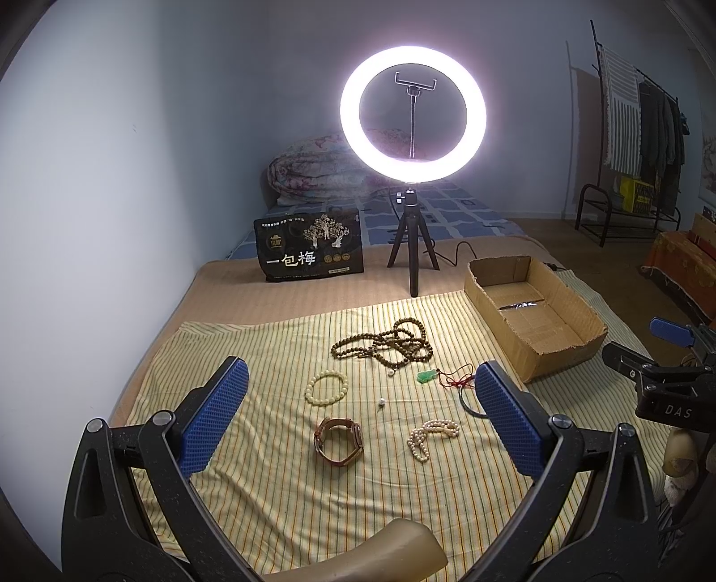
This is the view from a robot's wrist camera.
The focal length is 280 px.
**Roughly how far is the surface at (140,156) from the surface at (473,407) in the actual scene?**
Around 29.8 inches, point to point.

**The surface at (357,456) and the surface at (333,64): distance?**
Around 66.5 inches.

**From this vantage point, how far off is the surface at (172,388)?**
About 13.7 inches.

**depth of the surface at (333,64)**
That's 46.6 inches.

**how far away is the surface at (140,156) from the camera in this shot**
That's 16.1 inches.

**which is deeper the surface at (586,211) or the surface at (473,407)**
It would be the surface at (586,211).

